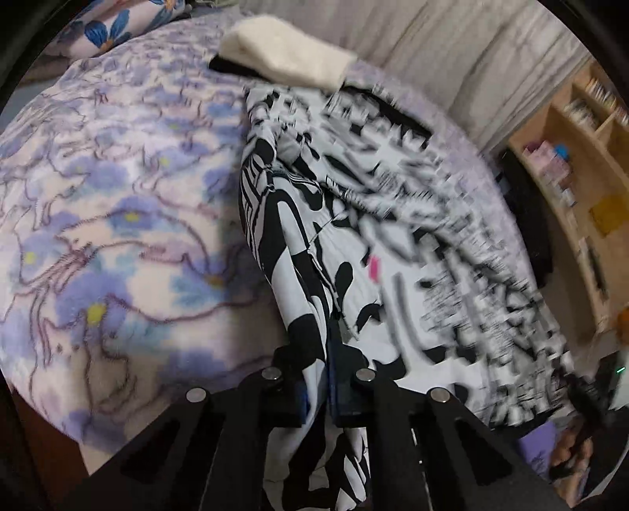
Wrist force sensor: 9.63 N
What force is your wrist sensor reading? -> 9.63 N
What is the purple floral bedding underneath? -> The printed garment
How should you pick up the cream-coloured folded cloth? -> Pinch a folded edge gently and lift slowly so it doesn't unfold or drag the fabric under it.
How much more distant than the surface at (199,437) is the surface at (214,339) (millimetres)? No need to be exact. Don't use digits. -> Eighty-eight millimetres
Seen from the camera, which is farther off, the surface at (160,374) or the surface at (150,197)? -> The surface at (150,197)
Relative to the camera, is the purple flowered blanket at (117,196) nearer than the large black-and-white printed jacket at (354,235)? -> Yes
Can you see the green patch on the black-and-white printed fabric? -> The small patch of colour on that fabric is pink, not green.
